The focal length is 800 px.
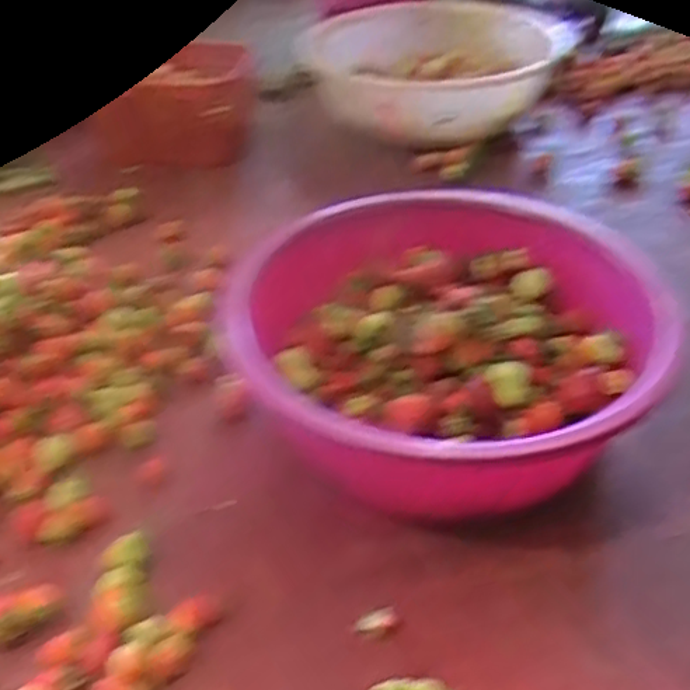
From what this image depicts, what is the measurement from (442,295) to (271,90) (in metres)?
0.64

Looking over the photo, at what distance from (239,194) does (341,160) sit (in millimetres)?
138

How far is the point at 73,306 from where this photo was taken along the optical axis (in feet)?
2.33

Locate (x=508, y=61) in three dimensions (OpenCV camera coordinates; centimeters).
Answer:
(22.2, -38.5, 109.2)

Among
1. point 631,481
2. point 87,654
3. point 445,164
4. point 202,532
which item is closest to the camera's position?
point 87,654

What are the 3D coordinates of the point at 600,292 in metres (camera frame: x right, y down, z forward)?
(0.206, -0.042, 0.647)

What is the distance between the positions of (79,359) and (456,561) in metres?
0.37

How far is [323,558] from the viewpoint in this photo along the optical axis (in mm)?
545

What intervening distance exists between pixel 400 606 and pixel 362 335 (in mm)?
217

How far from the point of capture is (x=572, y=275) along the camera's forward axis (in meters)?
0.67

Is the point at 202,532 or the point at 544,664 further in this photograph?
the point at 202,532

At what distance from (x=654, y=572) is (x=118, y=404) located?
1.390 ft

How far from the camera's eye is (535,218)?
2.190ft

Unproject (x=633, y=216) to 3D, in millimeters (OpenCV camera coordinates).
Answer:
(364, -162, 1017)

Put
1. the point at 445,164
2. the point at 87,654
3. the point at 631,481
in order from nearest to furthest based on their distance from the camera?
1. the point at 87,654
2. the point at 631,481
3. the point at 445,164

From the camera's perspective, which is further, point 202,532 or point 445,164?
point 445,164

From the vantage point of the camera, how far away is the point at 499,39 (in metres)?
1.11

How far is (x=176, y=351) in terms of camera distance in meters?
0.71

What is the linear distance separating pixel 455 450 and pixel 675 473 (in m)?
0.26

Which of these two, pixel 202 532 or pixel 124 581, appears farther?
pixel 202 532

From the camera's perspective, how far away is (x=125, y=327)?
0.74 m

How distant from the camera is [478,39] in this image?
3.742ft

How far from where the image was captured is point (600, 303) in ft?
2.12
